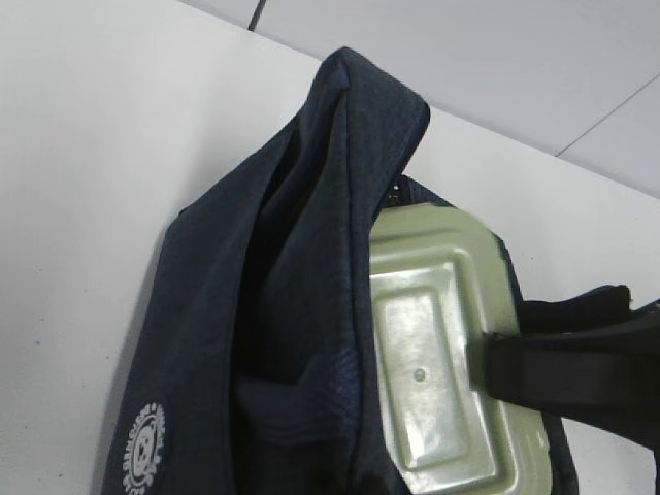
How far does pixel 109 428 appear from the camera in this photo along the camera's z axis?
0.288 m

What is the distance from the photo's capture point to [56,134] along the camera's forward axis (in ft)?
1.151

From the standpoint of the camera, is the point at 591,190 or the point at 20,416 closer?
the point at 20,416

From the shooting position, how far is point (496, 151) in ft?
1.733

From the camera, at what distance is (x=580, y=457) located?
39.4 centimetres

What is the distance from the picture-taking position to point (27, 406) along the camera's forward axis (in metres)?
0.282

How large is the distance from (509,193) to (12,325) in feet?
1.406

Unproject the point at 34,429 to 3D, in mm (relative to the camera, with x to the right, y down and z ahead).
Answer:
(-161, 108, 279)

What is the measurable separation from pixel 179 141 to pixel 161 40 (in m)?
0.099

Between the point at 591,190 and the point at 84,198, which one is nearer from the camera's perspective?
the point at 84,198

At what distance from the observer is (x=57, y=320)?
30.6 cm

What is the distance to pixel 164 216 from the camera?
0.352 m

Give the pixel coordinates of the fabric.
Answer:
(259,290)

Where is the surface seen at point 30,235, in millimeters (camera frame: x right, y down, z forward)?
(-187, 3, 320)

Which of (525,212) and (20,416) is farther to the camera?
(525,212)

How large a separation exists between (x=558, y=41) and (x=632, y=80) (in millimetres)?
91

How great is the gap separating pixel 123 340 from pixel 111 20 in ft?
0.852

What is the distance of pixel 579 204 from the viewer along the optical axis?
0.538 m
